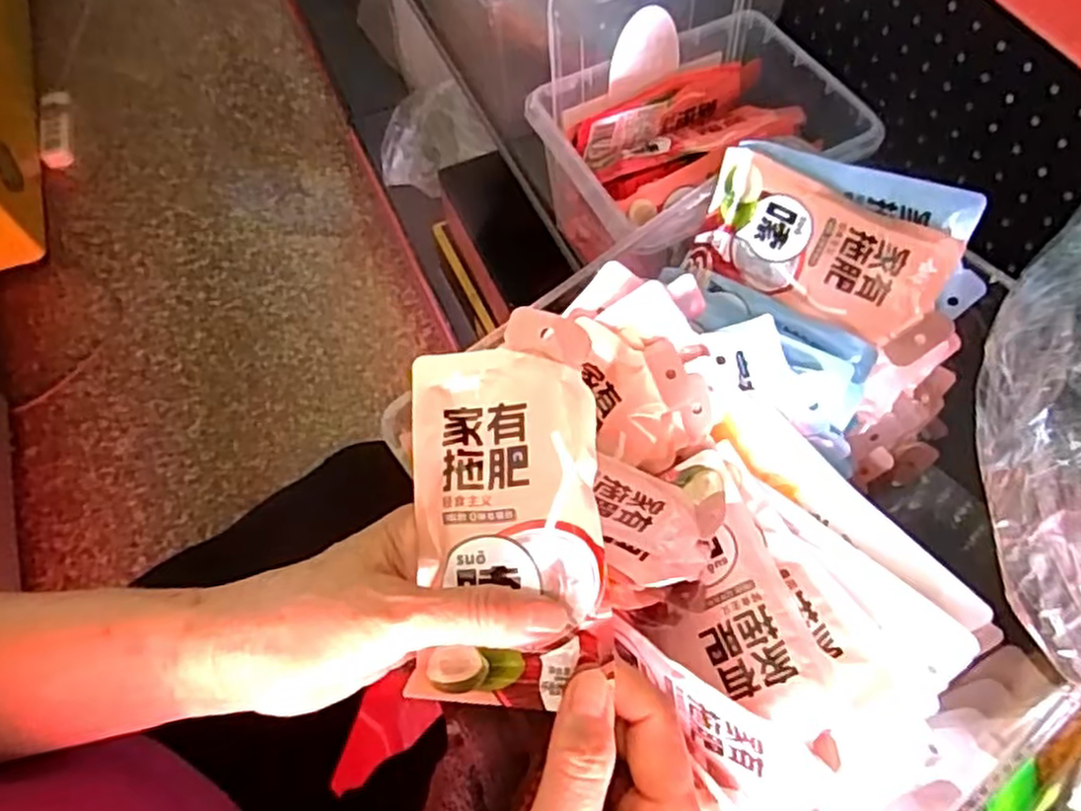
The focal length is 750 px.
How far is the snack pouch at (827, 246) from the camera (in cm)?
42.8
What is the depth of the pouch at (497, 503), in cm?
28.2
